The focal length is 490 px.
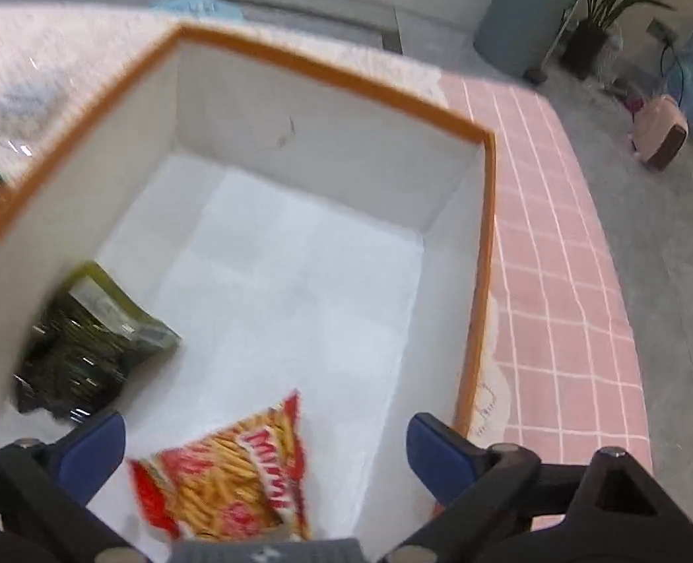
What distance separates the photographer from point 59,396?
0.226 metres

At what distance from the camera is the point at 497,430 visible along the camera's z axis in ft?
1.032

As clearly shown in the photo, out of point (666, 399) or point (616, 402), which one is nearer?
point (616, 402)

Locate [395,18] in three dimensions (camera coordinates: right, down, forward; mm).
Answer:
(187, -858, 1464)

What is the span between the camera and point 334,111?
0.999 ft

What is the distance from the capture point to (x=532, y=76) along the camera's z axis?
145.5 centimetres

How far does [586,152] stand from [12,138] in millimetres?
1447

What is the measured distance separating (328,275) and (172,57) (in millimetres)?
180

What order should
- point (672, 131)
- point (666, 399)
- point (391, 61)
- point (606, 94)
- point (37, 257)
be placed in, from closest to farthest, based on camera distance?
point (37, 257), point (391, 61), point (666, 399), point (672, 131), point (606, 94)

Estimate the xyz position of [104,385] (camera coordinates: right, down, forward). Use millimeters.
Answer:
(-127, 55, 237)

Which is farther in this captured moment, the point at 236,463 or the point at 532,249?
the point at 532,249

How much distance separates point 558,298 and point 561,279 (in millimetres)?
23

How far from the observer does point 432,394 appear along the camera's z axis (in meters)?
0.235

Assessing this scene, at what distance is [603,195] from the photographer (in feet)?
4.078

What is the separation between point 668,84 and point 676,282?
1.119m

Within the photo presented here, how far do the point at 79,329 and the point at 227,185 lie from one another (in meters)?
0.158

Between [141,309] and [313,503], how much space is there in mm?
150

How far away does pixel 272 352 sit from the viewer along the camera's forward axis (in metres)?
0.297

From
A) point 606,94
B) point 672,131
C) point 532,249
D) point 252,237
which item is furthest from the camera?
point 606,94

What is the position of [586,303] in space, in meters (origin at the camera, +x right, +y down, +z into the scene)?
(0.214, 0.018, 0.403)

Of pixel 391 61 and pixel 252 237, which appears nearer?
pixel 252 237

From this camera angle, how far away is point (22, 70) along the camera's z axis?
14.82 inches

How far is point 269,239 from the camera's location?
341 millimetres
